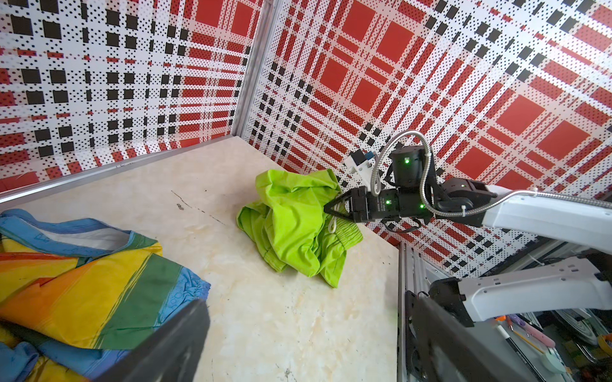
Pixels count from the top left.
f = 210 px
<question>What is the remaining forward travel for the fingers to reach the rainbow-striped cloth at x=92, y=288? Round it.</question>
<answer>13 centimeters</answer>
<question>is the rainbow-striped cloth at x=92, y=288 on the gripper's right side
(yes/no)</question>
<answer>no</answer>
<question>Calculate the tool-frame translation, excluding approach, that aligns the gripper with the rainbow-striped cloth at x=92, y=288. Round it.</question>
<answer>28 centimeters to the left, 14 centimeters down</answer>
